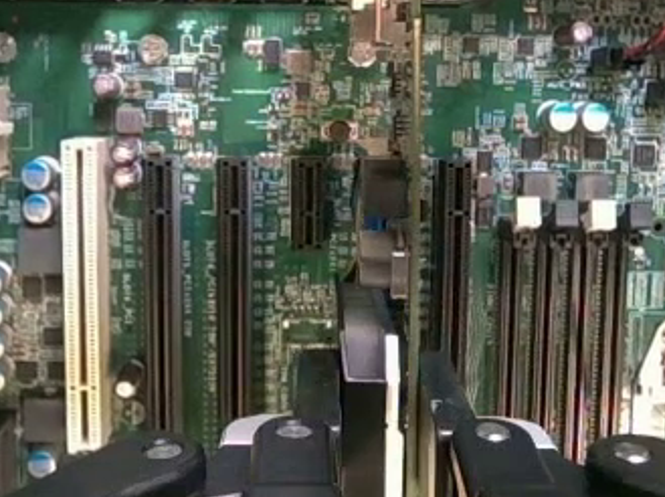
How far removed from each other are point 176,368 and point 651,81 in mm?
158

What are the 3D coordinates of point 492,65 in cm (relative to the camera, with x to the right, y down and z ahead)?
(4.5, -5.2, 22.3)

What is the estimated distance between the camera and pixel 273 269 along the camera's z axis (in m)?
0.230

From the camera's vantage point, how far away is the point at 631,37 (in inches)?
8.81

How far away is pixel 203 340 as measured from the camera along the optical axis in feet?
0.757

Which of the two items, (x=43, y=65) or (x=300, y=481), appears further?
(x=43, y=65)

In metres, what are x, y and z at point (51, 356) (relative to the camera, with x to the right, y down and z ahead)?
(-0.080, 0.031, 0.229)

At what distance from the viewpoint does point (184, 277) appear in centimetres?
22.8

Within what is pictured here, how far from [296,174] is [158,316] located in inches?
2.17

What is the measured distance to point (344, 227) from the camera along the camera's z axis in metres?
0.228

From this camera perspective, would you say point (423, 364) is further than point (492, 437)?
Yes

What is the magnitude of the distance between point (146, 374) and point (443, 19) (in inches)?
5.15

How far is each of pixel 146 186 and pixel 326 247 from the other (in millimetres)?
53

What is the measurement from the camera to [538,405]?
0.239 metres

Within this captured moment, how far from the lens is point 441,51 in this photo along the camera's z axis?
22.2cm

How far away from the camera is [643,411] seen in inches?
9.57

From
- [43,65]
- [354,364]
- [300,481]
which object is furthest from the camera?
[43,65]

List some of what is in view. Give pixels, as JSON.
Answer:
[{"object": "gpu", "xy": [370, 483]}]
